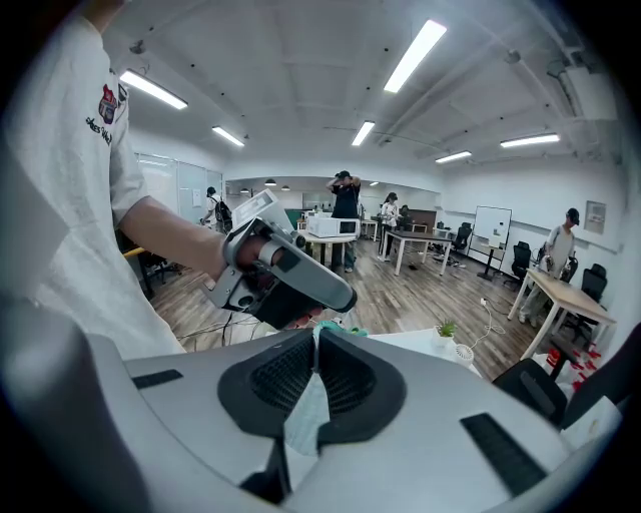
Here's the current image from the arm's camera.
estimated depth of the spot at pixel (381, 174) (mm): 4884
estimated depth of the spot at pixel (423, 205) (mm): 5830
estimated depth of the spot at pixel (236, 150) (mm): 4471
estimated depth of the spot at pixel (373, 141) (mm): 4243
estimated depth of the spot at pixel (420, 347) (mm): 365
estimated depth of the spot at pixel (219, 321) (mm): 1433
